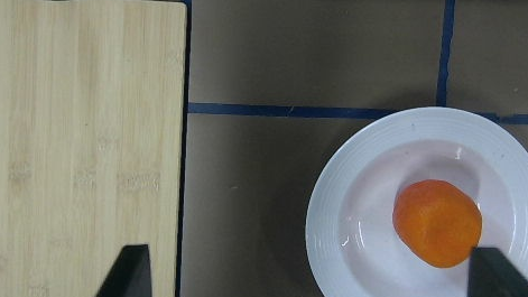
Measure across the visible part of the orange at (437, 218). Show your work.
Actual size ≈ 6.6 cm
Endpoints: (415, 253), (458, 188)
Apparent size = √((458 − 415)² + (253 − 188)²) = 78 px
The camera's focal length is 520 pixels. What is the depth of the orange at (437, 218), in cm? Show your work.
Depth = focal length × actual size ÷ apparent size = 520 × 6.6 ÷ 78 = 44.0 cm
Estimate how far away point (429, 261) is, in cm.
43.8
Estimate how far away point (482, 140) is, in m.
0.469
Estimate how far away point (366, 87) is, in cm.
48.9
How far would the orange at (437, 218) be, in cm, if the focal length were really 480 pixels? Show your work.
Depth = focal length × actual size ÷ apparent size = 480 × 6.6 ÷ 78 = 40.6 cm
